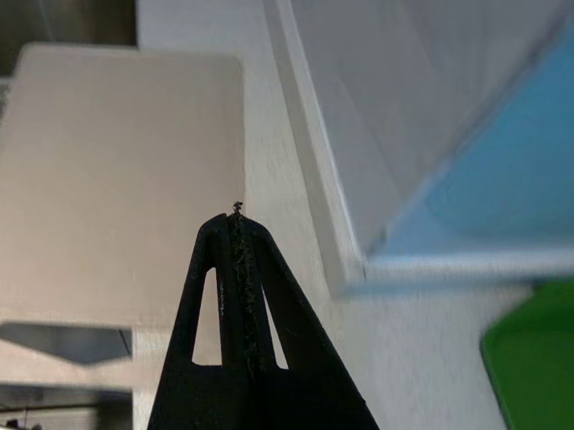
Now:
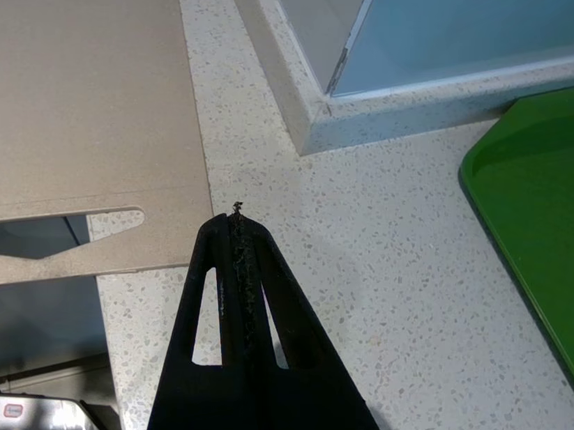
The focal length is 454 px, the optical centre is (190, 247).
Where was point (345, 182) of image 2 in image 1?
[370, 335]
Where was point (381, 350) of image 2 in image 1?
out of view
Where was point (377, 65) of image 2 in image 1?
[413, 244]
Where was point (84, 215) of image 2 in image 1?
[130, 329]
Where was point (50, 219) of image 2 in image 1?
[101, 330]
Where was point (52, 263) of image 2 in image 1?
[97, 371]
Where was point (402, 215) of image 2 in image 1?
[419, 376]
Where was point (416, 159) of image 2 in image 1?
[440, 321]
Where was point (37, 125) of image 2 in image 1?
[102, 236]
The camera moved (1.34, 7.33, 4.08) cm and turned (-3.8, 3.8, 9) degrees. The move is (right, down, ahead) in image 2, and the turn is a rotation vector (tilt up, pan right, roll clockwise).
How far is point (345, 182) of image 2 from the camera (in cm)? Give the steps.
In image 1: (370, 335)
Lens distortion: small
With the camera's turn undone = (370, 335) rotated by (3.8, -3.8, -9) degrees = (344, 277)
Shift in y = 277 - 182 = 95 px
Pixels from centre = 277 - 247 = 30 px
Depth = (focal length · move down - pixels from centre · move ahead) / shift = (454 · 7.33 - 30 · 4.08) / 95 = (3327.82 - 122.4) / 95 = 3205.42 / 95 = 33.7 cm
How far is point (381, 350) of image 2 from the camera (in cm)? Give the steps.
In image 1: out of view, so can't triangulate
Depth ≈ 29.1 cm
